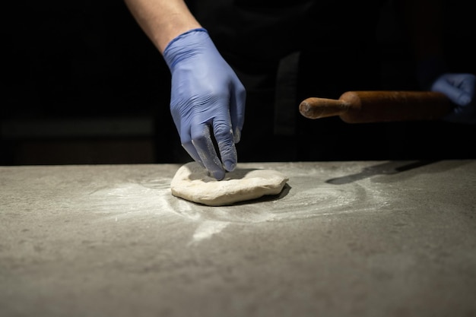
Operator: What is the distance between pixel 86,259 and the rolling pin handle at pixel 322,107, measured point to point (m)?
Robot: Estimated: 0.399 m.
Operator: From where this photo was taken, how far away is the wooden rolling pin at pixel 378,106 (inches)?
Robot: About 42.3 in.
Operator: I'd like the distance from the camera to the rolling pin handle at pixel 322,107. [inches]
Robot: Close to 38.4 in.
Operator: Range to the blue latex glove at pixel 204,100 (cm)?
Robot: Roughly 101.9 cm from the viewpoint.
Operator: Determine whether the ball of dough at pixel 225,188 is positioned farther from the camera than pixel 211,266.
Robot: Yep
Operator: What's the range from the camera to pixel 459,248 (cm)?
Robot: Looks like 81.0 cm.
